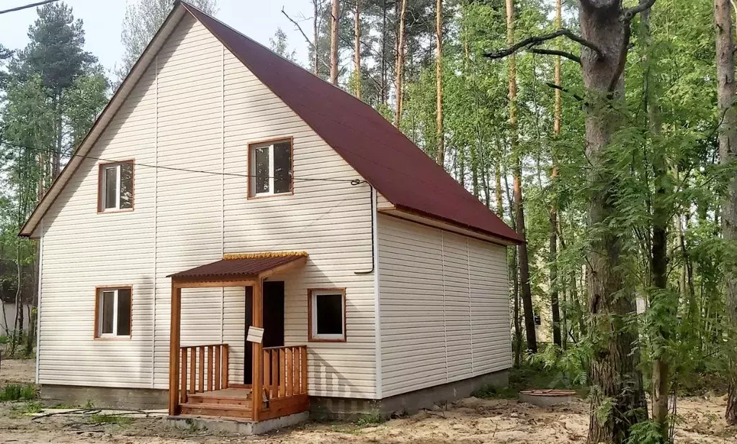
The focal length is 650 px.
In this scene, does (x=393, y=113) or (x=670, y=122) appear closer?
(x=670, y=122)

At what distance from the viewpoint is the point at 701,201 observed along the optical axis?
6.44 m

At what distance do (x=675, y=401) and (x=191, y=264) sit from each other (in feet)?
29.9

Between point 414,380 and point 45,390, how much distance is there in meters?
8.16

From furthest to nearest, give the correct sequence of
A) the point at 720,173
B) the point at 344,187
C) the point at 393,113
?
the point at 393,113 → the point at 344,187 → the point at 720,173

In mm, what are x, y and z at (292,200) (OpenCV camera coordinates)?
(-1412, -406, 12047)

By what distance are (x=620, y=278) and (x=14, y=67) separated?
1482 inches

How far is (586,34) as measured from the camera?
7988 mm

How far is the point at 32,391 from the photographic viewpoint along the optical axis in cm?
1540

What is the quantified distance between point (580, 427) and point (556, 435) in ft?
3.28

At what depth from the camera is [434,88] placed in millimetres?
27562

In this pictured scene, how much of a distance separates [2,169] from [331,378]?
2617 cm

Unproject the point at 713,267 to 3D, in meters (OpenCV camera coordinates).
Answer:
(3.54, 0.47, 6.68)

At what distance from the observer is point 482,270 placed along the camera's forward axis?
16.2 m

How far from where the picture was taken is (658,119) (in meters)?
6.83

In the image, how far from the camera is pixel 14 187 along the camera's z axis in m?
33.5

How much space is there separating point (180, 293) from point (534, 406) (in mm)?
7490

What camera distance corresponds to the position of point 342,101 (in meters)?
16.3

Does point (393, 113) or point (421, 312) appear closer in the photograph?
point (421, 312)

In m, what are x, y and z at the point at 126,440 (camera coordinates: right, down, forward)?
(-3.73, 3.37, 10.05)

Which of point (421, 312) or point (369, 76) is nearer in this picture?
point (421, 312)

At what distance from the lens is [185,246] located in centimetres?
1312

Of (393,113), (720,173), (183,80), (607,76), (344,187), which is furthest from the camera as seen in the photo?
(393,113)
